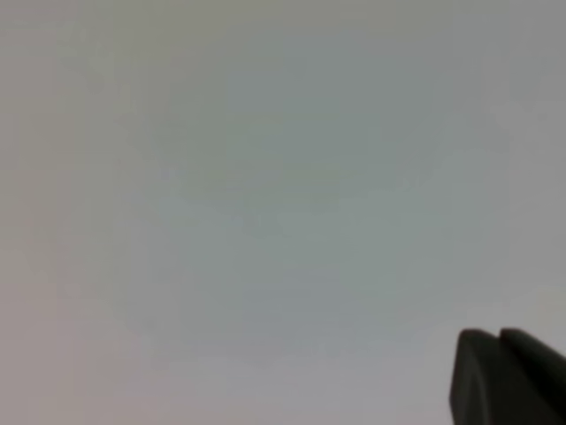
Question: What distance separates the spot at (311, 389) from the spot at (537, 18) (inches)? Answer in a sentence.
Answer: The Euclidean distance from the spot at (311, 389) to the spot at (537, 18) measures 16 inches.

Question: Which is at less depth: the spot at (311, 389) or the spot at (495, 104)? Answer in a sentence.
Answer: Out of the spot at (311, 389) and the spot at (495, 104), closest to the camera is the spot at (495, 104).

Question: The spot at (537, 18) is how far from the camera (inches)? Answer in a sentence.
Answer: The camera sees the spot at (537, 18) at a depth of 18 inches.

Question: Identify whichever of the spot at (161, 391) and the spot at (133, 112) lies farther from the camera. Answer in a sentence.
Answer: Between the spot at (161, 391) and the spot at (133, 112), the object deeper in the scene is the spot at (161, 391).

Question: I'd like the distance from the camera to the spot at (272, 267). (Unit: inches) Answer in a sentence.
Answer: Along the camera's viewing axis, the spot at (272, 267) is 21 inches out.

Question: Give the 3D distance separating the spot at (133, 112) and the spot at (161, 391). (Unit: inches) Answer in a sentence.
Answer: The spot at (133, 112) and the spot at (161, 391) sit about 12 inches from each other.

